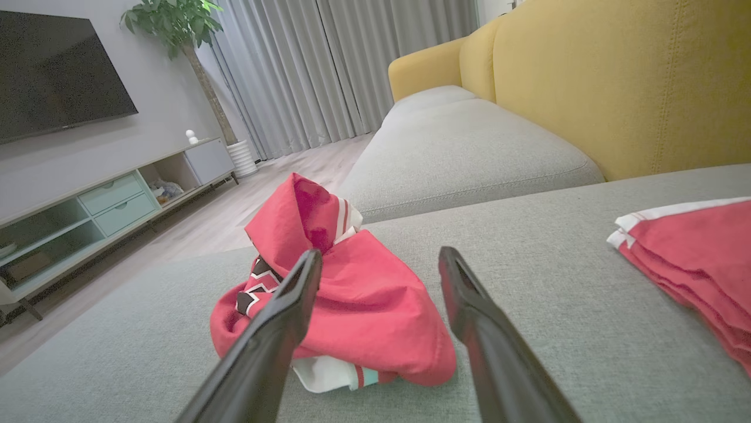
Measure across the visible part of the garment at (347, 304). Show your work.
True span ≈ 14.1 cm
Edges: (313, 391), (374, 236)
Span in the image = √((374 - 313)² + (391 - 236)²) = 167 px
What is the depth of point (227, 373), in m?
0.061
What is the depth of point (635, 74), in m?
0.424
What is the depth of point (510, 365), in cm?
6.3
